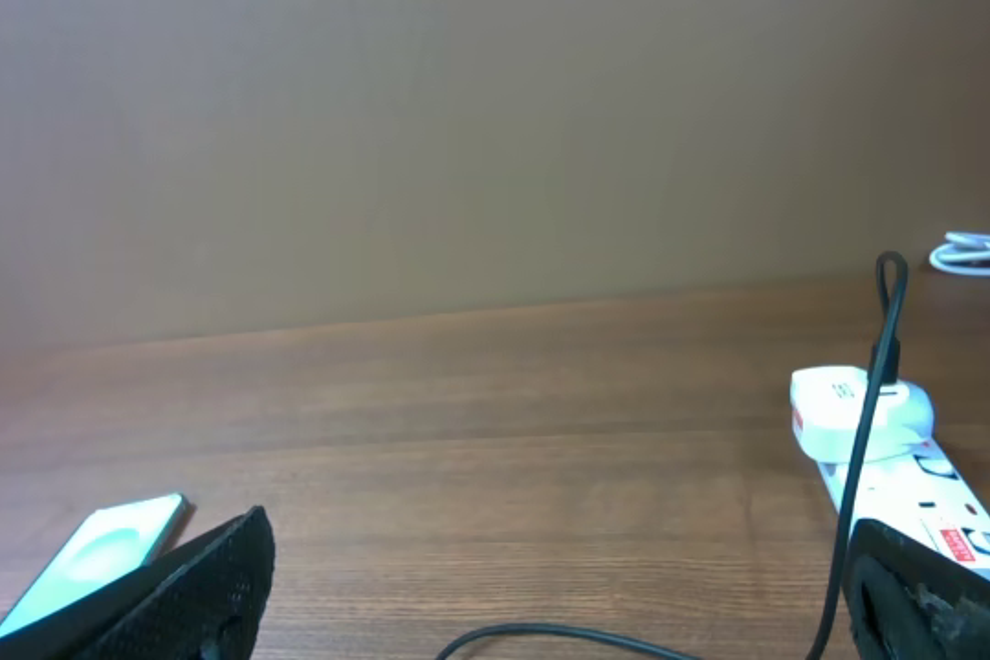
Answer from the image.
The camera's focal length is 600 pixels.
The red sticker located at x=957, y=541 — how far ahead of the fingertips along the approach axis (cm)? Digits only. 14
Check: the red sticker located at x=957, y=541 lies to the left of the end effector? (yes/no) No
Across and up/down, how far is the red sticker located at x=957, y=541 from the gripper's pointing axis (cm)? right: 18, down: 13
